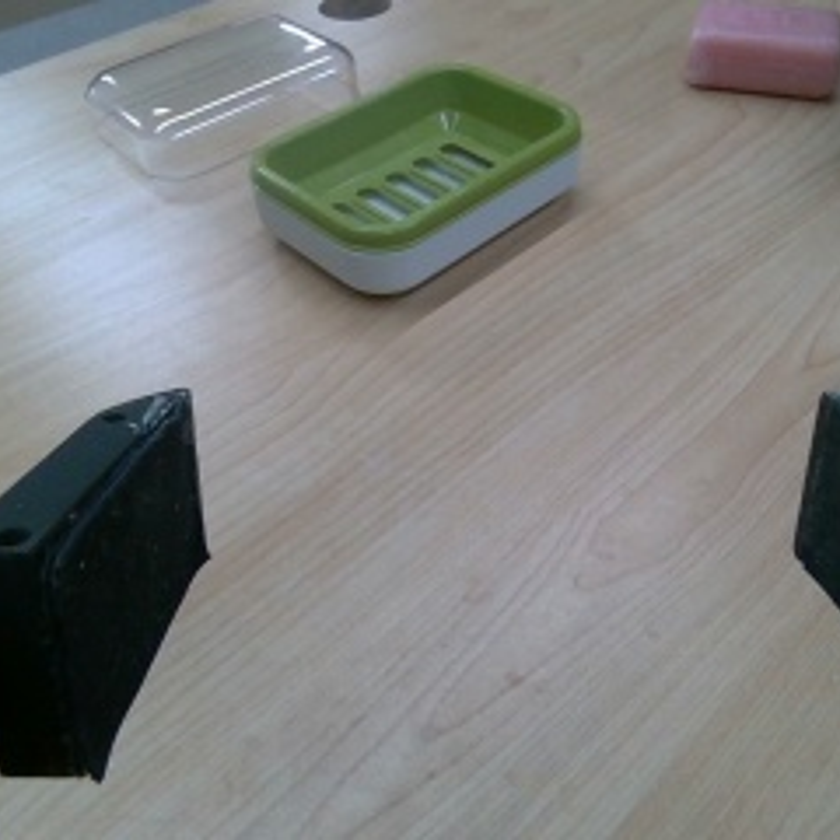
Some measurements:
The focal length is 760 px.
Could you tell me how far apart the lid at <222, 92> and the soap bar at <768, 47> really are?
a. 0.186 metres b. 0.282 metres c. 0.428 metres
b
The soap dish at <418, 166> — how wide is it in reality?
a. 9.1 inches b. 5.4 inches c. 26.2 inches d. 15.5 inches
b
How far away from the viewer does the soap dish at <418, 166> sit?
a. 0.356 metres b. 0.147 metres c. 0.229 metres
a
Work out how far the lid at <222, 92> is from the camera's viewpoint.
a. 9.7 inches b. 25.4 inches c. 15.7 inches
c
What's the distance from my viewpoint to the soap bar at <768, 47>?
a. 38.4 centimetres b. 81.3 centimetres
a
